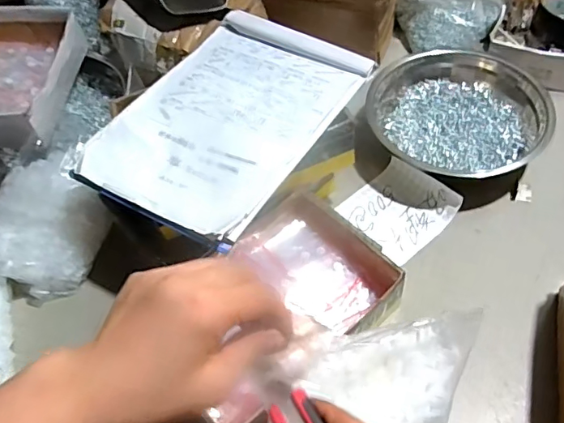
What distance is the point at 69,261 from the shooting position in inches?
25.62

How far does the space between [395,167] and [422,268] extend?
15.9cm

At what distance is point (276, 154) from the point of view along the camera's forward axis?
549 mm

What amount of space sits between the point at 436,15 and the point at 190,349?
0.76m

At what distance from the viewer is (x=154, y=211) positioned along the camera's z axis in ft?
1.75

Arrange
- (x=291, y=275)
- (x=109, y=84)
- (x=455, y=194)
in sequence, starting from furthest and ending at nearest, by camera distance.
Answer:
(x=109, y=84)
(x=455, y=194)
(x=291, y=275)

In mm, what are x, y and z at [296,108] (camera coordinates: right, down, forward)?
(19, -115, 585)

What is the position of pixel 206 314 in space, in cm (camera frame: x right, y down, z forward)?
(-4.0, 5.6, 28.1)

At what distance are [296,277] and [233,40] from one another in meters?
0.32

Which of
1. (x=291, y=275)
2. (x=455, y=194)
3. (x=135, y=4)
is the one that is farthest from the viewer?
(x=135, y=4)

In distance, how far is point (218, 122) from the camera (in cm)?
59.4

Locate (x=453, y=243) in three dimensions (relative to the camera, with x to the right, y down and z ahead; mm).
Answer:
(221, 41, 639)

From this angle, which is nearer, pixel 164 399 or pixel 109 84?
pixel 164 399

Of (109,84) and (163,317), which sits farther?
(109,84)

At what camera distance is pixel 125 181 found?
1.820 ft

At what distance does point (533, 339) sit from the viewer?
1.821 ft

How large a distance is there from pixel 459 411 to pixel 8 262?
0.54 m

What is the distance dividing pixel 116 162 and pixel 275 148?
0.560 feet

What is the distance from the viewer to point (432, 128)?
74.2 centimetres

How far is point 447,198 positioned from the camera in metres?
0.66

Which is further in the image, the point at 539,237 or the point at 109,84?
the point at 109,84

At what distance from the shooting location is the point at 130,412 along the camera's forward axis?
0.886 feet

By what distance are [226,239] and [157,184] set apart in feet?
0.36
